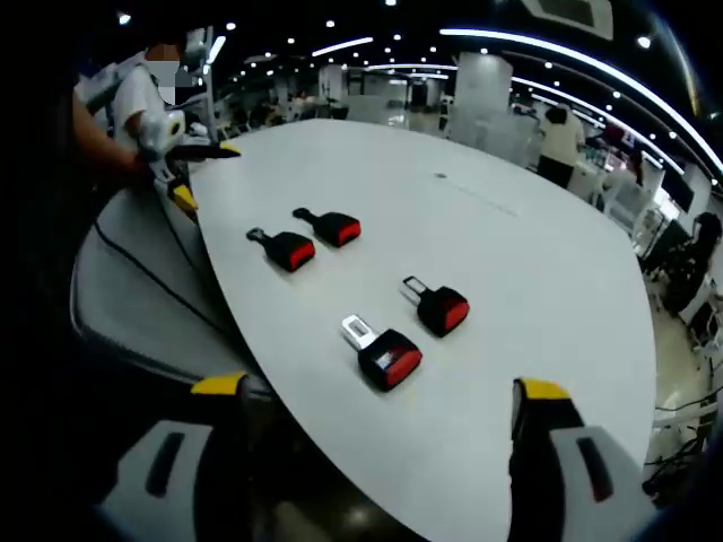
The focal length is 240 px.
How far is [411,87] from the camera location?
11.688 ft

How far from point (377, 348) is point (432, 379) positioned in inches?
2.64

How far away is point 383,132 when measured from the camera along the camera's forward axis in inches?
42.79

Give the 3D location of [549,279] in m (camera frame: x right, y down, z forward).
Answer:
(0.316, 0.007, 0.330)

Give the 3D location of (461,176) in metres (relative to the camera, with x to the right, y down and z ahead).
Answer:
(0.281, -0.299, 0.641)

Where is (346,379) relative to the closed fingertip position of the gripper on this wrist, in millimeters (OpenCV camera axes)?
(-26, 42, 94)

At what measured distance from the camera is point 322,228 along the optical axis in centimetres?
37.2

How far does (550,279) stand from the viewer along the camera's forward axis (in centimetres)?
33.0

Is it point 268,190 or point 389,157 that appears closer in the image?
point 268,190

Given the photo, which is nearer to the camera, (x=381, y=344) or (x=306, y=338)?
(x=381, y=344)

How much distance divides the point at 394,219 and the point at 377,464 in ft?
1.269

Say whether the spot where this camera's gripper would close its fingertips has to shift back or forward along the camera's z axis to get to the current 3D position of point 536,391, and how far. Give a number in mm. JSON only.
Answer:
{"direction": "back", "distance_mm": 54}

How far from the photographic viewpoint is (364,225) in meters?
0.416

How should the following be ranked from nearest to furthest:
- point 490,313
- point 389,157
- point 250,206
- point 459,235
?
point 490,313 → point 459,235 → point 250,206 → point 389,157

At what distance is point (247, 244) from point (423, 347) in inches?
12.74

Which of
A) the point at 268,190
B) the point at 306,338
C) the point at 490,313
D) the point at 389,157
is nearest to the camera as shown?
the point at 306,338

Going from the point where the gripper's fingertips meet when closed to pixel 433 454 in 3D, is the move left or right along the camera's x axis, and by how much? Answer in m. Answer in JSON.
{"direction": "right", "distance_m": 0.054}

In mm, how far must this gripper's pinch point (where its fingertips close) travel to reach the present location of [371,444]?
100

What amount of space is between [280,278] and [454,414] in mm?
274

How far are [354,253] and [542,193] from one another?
2.436ft

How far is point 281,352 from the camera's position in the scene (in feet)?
0.775

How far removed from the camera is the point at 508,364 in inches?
8.96

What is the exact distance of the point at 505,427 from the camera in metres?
0.175

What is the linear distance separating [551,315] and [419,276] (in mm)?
217

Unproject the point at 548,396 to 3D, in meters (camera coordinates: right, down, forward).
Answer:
(0.072, 0.049, 0.066)

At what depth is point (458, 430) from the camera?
0.179 metres

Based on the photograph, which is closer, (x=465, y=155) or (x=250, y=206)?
(x=250, y=206)
